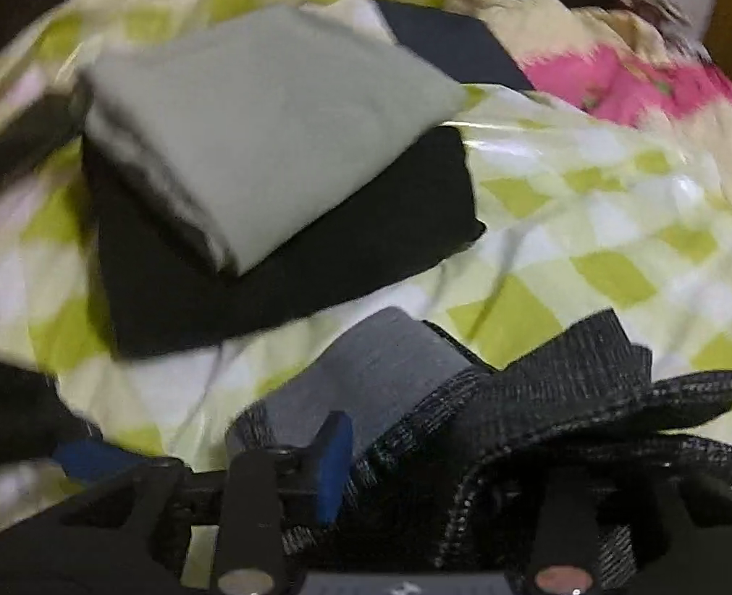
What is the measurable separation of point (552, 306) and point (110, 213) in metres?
0.256

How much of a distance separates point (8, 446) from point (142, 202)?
0.572ft

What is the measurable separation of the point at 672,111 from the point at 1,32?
3.505 ft

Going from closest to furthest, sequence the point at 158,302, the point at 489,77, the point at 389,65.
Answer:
the point at 158,302
the point at 389,65
the point at 489,77

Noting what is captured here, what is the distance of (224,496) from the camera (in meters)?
0.082

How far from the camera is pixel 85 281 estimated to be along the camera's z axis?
0.284 meters

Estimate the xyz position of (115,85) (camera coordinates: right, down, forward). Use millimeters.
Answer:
(-151, -125, 279)

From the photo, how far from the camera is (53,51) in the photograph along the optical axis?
44.6cm

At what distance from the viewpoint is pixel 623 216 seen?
0.409m

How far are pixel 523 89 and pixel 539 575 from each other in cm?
73.3

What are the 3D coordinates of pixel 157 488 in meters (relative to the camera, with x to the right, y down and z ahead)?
(-0.036, 0.032, 0.084)

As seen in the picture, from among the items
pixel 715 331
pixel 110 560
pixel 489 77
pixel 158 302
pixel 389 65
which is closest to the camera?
pixel 110 560

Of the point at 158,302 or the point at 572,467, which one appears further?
the point at 158,302

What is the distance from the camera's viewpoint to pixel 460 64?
0.622 m

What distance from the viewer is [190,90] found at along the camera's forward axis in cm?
29.7

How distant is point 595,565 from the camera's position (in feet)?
0.180

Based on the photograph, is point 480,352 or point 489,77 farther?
point 489,77

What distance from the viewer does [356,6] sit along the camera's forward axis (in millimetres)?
544

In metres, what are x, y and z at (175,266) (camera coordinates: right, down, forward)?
(-0.096, -0.016, 0.261)

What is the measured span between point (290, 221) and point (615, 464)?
0.716ft

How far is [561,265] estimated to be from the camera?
338mm

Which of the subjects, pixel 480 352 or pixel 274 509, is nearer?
pixel 274 509

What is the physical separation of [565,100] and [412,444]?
0.687 m
